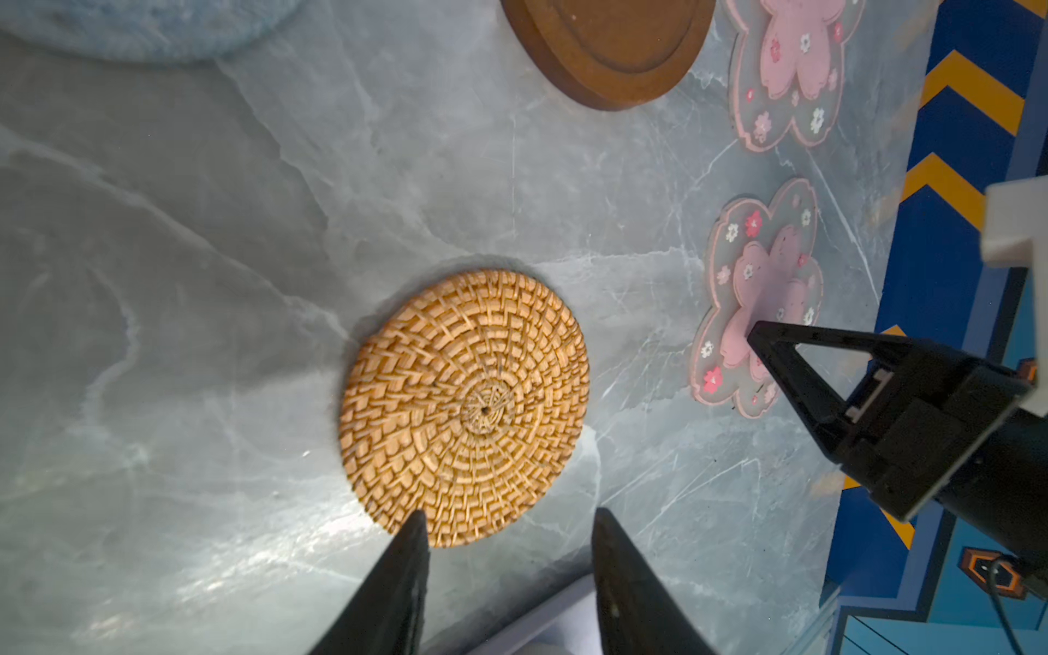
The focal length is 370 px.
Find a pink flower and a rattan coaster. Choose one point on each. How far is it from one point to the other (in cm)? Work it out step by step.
Pink flower: at (755, 221), depth: about 22.4 cm
Rattan coaster: at (467, 394), depth: about 14.3 cm
Gap across the image: about 18.6 cm
Depth gap = 22.4 - 14.3 = 8.1 cm
Straight-line distance = sqrt(gap across the image^2 + depth gap^2) = sqrt(18.6^2 + 8.1^2) = 20.3 cm
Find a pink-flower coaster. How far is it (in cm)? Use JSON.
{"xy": [762, 269], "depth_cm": 23.9}
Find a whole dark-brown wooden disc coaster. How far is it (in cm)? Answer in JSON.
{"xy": [617, 51], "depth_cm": 14.1}
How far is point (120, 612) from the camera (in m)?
0.106
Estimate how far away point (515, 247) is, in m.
0.147
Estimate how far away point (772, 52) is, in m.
0.200
